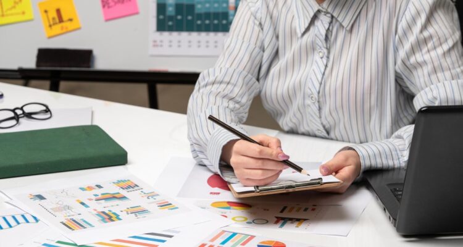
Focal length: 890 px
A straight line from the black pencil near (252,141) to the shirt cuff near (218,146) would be 0.10 m long.
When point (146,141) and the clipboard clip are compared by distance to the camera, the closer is the clipboard clip.
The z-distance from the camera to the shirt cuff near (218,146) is 1.46 m.
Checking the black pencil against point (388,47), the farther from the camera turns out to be point (388,47).
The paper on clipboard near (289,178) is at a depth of 1.37 m.
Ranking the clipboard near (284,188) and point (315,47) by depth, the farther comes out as point (315,47).
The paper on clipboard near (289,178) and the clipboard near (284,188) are 0.08 m apart.
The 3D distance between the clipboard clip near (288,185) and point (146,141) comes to 0.46 m.
